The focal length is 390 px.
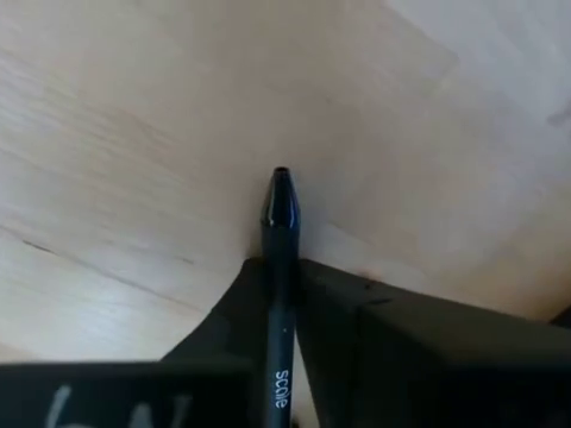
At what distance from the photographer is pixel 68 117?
0.277 ft

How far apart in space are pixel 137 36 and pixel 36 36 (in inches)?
0.87

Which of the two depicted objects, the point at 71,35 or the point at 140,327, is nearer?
the point at 71,35

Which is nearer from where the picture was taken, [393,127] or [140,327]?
[393,127]

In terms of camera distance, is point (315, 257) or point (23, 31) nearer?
point (23, 31)

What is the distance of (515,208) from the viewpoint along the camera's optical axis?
9.9 cm

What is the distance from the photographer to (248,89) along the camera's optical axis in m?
0.084

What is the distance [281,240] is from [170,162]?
0.033 m

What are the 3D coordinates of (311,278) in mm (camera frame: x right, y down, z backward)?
(6, 15, -92)

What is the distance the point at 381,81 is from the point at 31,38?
2.96 inches

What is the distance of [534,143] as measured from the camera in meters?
0.091

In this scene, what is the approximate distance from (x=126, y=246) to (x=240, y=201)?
34 millimetres

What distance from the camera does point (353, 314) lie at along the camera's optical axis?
71mm

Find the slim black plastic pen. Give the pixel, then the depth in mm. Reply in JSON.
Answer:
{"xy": [278, 285], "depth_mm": 101}

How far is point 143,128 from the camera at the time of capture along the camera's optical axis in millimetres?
86

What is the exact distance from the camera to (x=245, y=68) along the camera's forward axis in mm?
82

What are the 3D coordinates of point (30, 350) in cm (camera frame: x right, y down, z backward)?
(-8.3, 4.4, -11.7)

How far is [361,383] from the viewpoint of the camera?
0.213 feet
